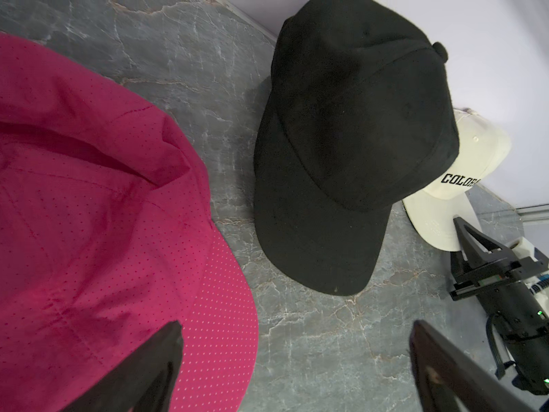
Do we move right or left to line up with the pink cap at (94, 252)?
left

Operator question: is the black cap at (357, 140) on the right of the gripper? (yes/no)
Yes

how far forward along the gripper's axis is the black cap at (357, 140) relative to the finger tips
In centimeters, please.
11.6

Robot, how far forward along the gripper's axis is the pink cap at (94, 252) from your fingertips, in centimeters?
4.8

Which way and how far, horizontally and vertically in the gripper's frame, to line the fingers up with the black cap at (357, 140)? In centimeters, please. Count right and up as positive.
5.2, 4.7

